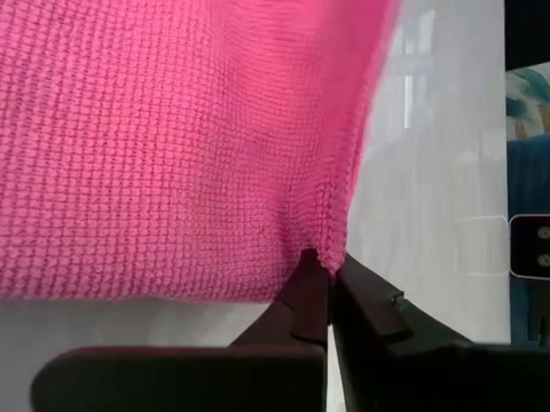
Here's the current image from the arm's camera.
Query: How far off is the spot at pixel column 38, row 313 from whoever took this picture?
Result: 3.2 inches from the camera.
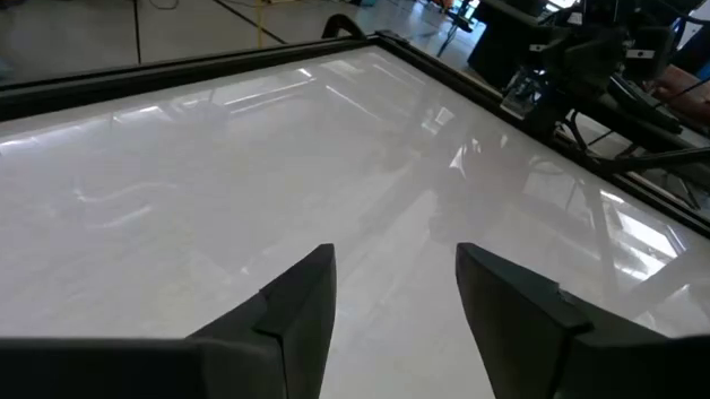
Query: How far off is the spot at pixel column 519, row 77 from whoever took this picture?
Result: 26.2 inches from the camera.
